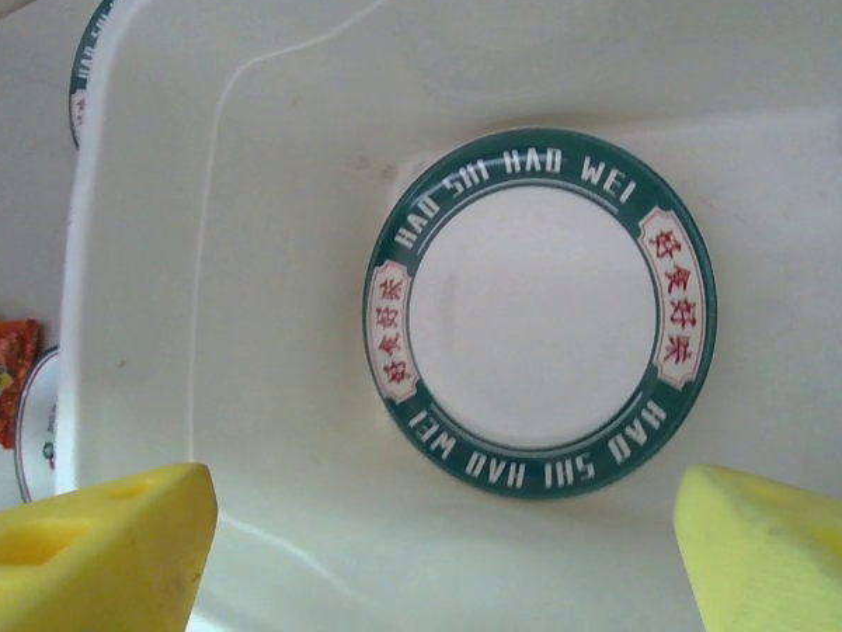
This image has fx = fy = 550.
### Tell me the sideways offset of the plastic bin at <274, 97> relative to the end effector. Report lengths in millimeters. Reply in plain English.
Just about 80 mm to the left.

### How much lateral travel brings the tool tip in line with the green-rimmed plate at <539, 298>, in millimeters? Reply in plain English.
Something like 50 mm to the right.

### How much more forward travel do the fingers need to be level with the green-rimmed plate at <539, 298>, in millimeters? Reply in plain English.
Approx. 188 mm.

### State the up/down offset of the plastic bin from the gripper's pointing line in the gripper frame. Report lengths in millimeters. Reply in plain English.
Roughly 39 mm up.

### Give the along-axis distance from the fingertip plane to the plastic bin. Report lengths in millimeters. Reply in plain English.
About 202 mm, forward only.

